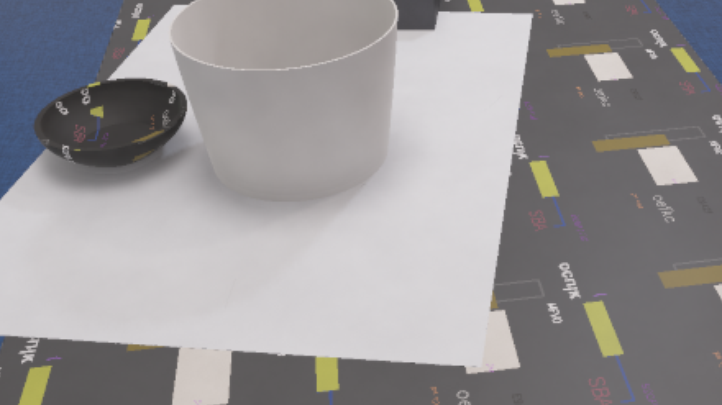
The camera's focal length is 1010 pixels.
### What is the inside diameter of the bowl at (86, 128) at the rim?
100mm

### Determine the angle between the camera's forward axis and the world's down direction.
56°

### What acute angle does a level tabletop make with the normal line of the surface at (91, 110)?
42°

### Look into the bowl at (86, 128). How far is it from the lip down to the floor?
26mm

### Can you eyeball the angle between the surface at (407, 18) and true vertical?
0°

